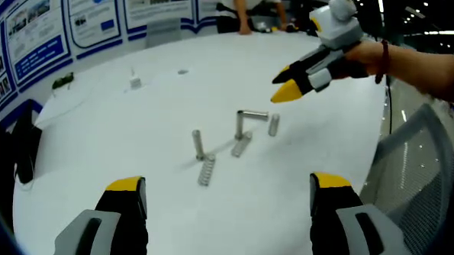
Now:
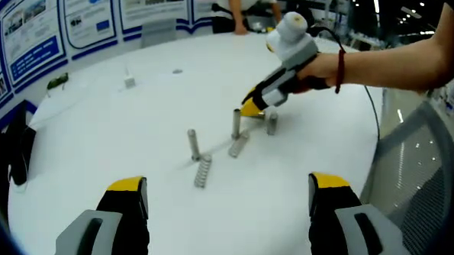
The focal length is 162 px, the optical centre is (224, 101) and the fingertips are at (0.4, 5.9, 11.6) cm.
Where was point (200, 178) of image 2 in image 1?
[204, 176]
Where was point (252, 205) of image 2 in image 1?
[253, 204]
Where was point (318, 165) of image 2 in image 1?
[320, 165]
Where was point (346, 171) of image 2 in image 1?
[348, 171]
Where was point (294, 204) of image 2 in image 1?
[295, 204]
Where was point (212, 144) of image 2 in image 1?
[216, 144]
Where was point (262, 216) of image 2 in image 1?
[263, 215]
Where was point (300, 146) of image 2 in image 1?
[302, 147]
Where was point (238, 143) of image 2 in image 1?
[241, 144]
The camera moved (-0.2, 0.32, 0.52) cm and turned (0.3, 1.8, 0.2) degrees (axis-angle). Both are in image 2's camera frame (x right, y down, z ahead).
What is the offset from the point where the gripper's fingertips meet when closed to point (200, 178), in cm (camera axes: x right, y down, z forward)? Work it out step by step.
In image 1: (204, 176)
Lens distortion: small
With the camera's turn undone = (204, 176) rotated by (-0.3, -1.8, -0.2) degrees = (199, 177)
Disparity in x = 199 - 200 = -1 px, too small to triangulate
Depth by eye ~ 20.8 cm
Right of the camera ~ -3.3 cm
Down from the camera ~ 10.7 cm
Offset = (right, down, depth) - fingertips = (-3.3, 10.7, 20.8) - (0.4, 5.9, 11.6) = (-3.7, 4.8, 9.2) cm
Would closing now pinch that exact spot? no
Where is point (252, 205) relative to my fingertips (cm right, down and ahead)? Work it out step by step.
In image 1: (253, 204)
Lens distortion: too large to triangulate
Depth by eye ~ 17.6 cm
Right of the camera ~ 3.6 cm
Down from the camera ~ 13.4 cm
Offset = (right, down, depth) - fingertips = (3.6, 13.4, 17.6) - (0.4, 5.9, 11.6) = (3.2, 7.5, 6.0) cm
Would closing now pinch that exact spot? no
